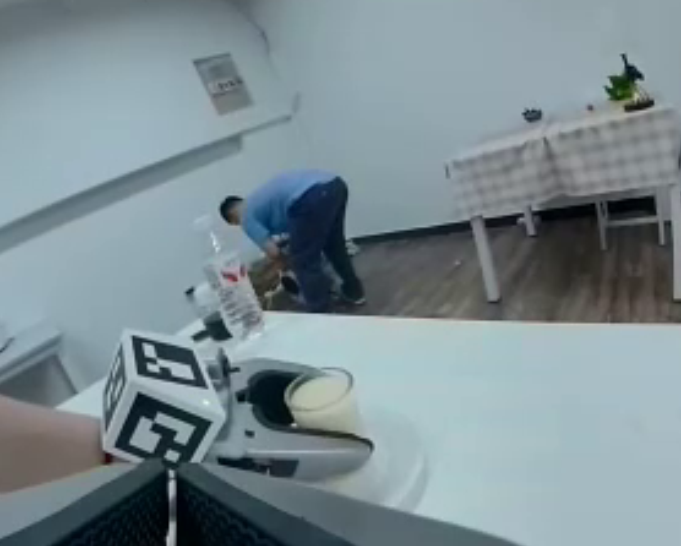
In this image, the depth of the surface at (361,344) is roughly 1.7 feet.
In this image, the depth of the cup at pixel (322,400) is roughly 0.9 feet.
In this image, the depth of the surface at (353,456) is roughly 0.9 feet.
In this image, the depth of the surface at (91,35) is roughly 6.8 feet.
In this image, the depth of the surface at (67,69) is roughly 6.4 feet.
In this image, the depth of the surface at (331,40) is roughly 9.7 feet.
The surface at (40,295) appears at a camera distance of 6.1 feet.
The Euclidean distance from the surface at (67,69) to the cup at pixel (322,400) measures 9.6 feet.
